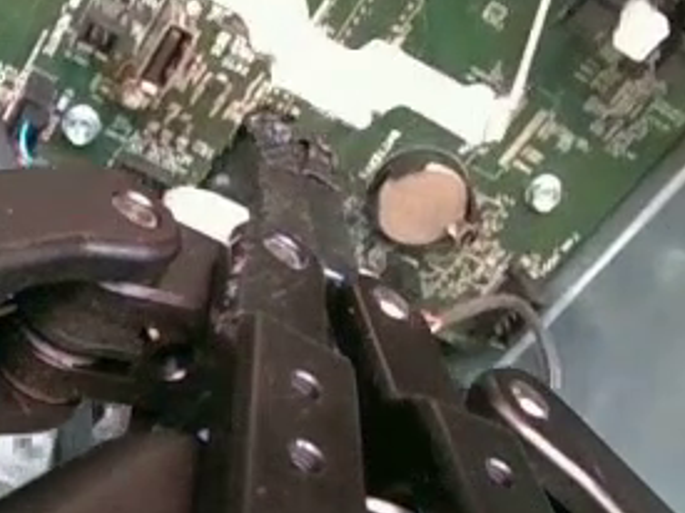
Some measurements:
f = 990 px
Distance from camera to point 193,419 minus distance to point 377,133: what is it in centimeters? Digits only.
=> -11.7
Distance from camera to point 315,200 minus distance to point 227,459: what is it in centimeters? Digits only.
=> 7.0
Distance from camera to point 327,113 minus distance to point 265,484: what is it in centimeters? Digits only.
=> 12.9
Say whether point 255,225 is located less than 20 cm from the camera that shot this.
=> yes
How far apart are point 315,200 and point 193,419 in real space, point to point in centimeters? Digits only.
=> 6.1
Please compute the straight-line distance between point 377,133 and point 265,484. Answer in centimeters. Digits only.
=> 14.2
